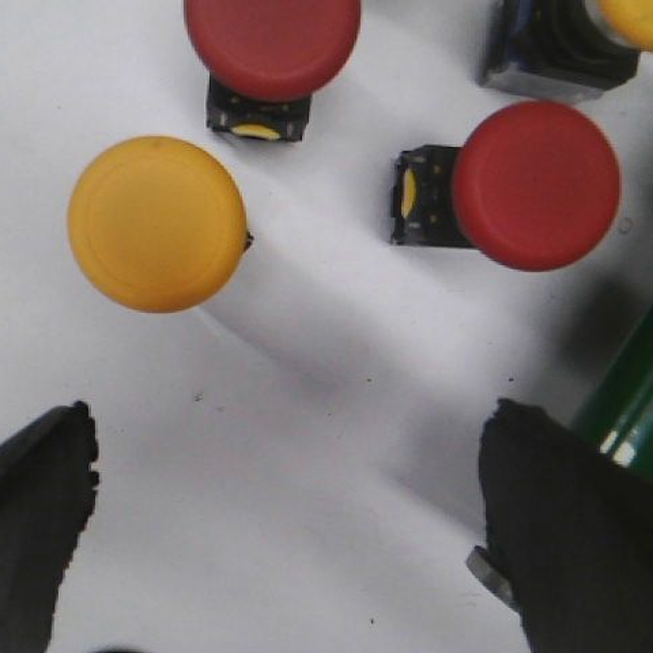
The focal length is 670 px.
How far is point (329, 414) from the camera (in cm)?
22.7
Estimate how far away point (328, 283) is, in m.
0.224
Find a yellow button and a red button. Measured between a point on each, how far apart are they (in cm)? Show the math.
Yellow button: at (157, 214), depth ≈ 14.3 cm
Red button: at (274, 51), depth ≈ 14.3 cm
Offset across the image ≈ 4.3 cm
Depth offset = 14.3 − 14.3 = 0.0 cm
Distance = √(offset across the image² + depth offset²) = √(4.3² + 0.0²) = 4.3 cm
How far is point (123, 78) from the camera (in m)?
0.214
